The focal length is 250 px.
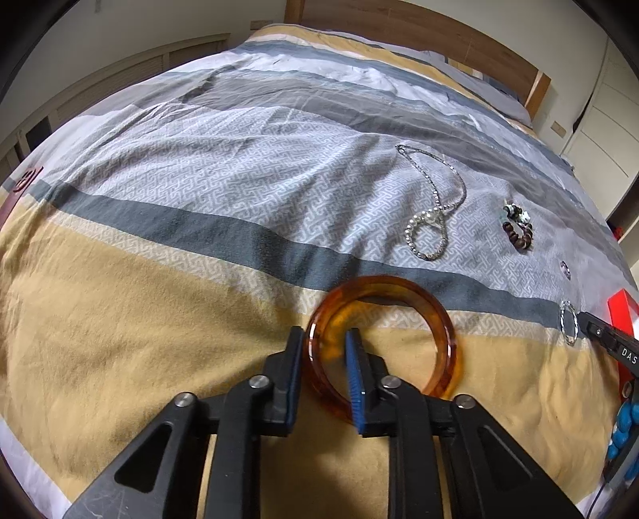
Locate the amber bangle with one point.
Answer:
(435, 315)

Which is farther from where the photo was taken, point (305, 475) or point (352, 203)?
point (352, 203)

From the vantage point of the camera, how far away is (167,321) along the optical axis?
9.4 cm

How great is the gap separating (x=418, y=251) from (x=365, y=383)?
9.5cm

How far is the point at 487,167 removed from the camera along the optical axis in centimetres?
25.6

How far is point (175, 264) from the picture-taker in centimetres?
11.1

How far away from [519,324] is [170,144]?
30.8 centimetres

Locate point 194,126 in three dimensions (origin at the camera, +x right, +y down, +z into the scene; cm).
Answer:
(-13.3, -14.8, 19.3)

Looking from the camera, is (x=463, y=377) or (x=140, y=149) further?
(x=140, y=149)

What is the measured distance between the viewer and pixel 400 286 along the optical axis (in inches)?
4.73

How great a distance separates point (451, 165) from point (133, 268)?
0.978 feet

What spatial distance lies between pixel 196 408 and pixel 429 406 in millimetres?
75

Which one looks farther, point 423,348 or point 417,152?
point 417,152

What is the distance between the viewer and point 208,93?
259 millimetres

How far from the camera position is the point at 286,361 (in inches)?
3.46

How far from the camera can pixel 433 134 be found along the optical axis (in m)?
0.28

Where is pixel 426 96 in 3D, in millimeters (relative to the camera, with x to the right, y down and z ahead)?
(260, -451, 472)

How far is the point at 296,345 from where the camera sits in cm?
9.6
